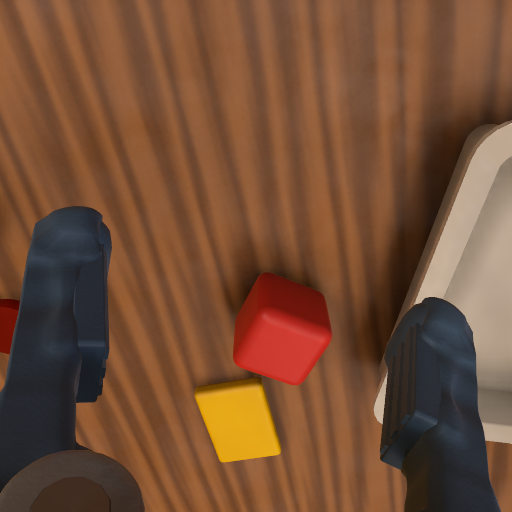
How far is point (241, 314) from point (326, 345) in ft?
0.209

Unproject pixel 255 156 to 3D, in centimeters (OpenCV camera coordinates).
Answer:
(0.0, -6.0, 29.4)

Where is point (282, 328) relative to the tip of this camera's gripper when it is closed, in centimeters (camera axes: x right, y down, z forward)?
(1.5, 3.6, 17.2)

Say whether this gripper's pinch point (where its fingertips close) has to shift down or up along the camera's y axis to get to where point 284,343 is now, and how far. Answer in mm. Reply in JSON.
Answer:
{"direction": "down", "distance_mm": 46}

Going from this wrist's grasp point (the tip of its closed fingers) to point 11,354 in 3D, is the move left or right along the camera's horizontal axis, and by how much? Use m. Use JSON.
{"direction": "left", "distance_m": 0.039}

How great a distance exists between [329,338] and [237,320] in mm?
69

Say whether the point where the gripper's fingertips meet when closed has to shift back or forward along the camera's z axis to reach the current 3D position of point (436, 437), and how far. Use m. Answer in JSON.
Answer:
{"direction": "back", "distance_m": 0.033}

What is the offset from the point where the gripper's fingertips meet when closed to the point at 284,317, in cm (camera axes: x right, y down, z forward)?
(1.7, 2.9, 17.1)

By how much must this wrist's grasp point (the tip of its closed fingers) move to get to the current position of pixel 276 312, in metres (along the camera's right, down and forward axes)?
(0.012, 0.026, 0.171)

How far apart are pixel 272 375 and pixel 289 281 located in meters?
0.063

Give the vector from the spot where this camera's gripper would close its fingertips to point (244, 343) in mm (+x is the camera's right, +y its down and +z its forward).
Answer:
(-8, 47, 182)

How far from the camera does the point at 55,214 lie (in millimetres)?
103

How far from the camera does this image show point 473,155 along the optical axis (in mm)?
247

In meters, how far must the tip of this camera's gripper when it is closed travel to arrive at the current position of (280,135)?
0.183

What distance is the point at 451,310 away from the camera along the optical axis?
115 millimetres

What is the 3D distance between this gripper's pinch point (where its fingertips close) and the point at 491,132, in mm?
181

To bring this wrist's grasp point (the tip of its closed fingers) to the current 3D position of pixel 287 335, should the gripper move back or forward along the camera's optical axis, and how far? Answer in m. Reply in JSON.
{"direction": "forward", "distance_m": 0.174}

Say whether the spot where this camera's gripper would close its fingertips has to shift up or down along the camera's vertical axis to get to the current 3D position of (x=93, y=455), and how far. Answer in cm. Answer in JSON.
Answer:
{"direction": "down", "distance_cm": 1.9}

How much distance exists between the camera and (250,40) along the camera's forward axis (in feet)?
0.859

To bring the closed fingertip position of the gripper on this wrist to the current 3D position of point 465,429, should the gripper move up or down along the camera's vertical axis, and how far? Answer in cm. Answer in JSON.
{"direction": "down", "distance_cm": 2.5}
